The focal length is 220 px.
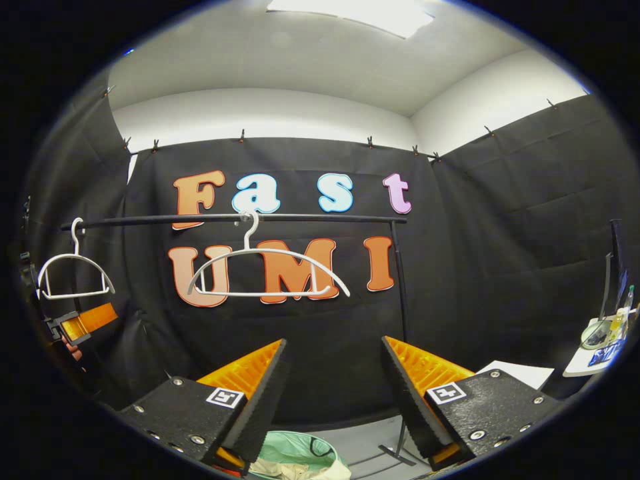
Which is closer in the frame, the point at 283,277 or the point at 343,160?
the point at 283,277

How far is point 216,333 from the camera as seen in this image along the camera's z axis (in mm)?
818

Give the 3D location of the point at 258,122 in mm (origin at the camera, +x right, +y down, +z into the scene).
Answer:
(-561, -1191, 1583)

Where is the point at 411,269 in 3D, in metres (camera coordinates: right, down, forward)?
(0.536, 0.196, 1.158)

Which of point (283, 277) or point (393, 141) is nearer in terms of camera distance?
point (283, 277)

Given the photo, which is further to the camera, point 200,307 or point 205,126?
point 205,126

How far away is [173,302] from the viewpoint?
79.9 centimetres

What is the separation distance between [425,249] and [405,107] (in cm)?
219.3

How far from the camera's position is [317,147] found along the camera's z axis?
1.190 metres

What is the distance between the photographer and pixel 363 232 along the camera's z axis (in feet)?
3.711

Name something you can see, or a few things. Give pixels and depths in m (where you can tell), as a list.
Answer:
- black rail (302,217): 0.504 m
- mint-green-lined laundry hamper (292,450)

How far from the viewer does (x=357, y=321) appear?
0.994 m

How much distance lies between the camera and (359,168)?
4.037ft

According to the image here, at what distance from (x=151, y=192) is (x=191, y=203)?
0.281 metres

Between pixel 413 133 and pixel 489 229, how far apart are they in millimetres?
1889

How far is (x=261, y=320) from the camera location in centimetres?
88.0

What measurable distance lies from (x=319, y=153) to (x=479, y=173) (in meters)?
1.113

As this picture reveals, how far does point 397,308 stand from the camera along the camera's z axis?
3.515 feet
